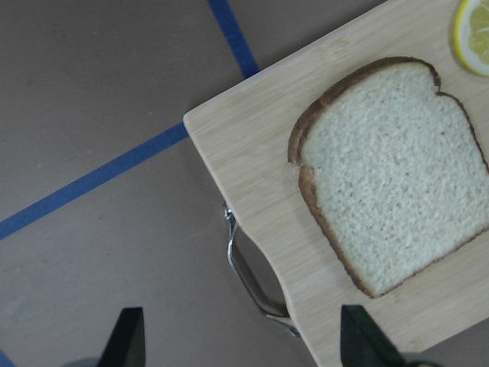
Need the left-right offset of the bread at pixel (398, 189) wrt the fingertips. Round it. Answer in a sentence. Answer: I need to move sideways to line up with the bread at pixel (398, 189), and the move is 10 centimeters right.
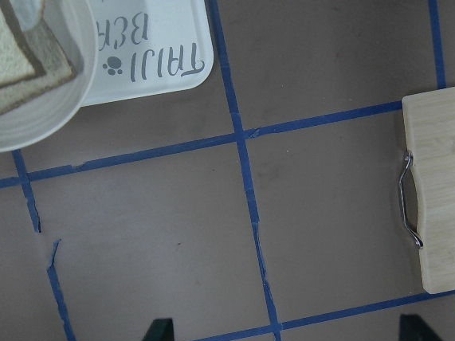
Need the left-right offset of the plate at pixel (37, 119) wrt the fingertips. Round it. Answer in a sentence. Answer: I need to move sideways to line up with the plate at pixel (37, 119), and the move is 23 centimeters left.
